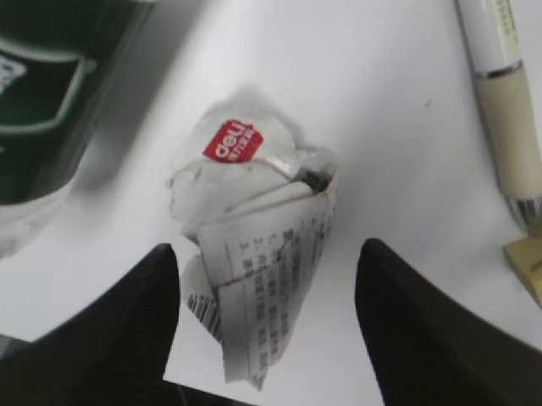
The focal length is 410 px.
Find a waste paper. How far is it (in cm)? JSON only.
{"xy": [254, 245], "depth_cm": 10.9}
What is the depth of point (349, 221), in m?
0.137
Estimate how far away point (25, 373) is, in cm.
6.3
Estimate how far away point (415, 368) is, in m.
0.080
